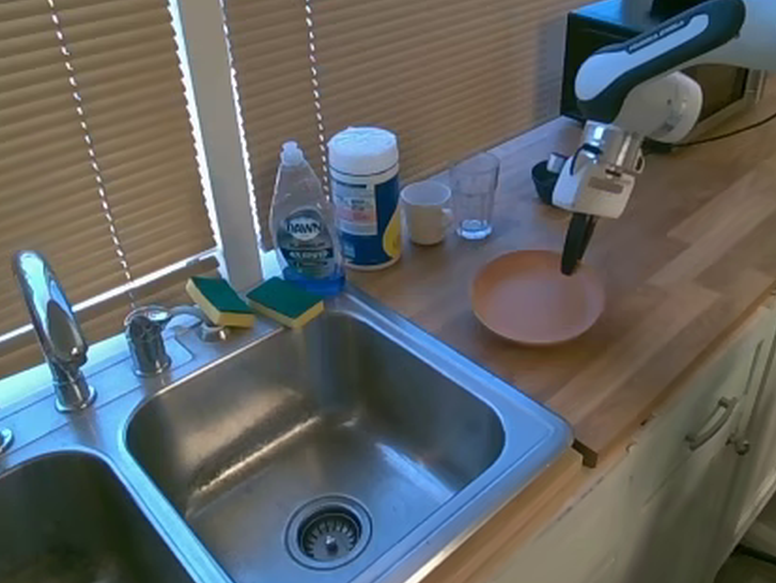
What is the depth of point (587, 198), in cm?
107.3
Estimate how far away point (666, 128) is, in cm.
99.9
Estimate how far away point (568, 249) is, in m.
1.131
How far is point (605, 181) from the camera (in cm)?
111.4
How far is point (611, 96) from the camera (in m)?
0.945
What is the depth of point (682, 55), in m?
0.861
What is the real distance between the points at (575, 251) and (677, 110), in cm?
25.8
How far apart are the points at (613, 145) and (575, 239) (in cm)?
15.0
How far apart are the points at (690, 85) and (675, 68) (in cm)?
12.0
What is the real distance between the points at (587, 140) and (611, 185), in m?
0.089
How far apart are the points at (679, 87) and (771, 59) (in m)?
0.165
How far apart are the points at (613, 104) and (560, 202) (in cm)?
16.2
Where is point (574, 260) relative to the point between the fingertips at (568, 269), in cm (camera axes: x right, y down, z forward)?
0.5, -1.5, -1.6
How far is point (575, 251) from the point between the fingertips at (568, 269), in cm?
3.6
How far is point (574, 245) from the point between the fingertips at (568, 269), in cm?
4.2
